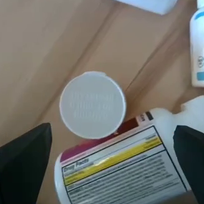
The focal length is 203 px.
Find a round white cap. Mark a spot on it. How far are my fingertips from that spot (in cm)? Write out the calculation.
Where the fingertips would meet: at (112, 131), depth ≈ 11.0 cm
Round white cap: at (92, 104), depth ≈ 13.7 cm
Ahead = object depth − fingertip depth = 13.7 − 11.0 = 2.7 cm
Right of the fingertips ≈ -1.1 cm
Down from the fingertips ≈ -1.4 cm
Distance = √(ahead² + right² + down²) = √(2.7² + (-1.1)² + (-1.4)²) = 3.2 cm
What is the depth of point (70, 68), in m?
0.203
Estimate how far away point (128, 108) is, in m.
0.195
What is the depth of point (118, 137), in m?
0.148
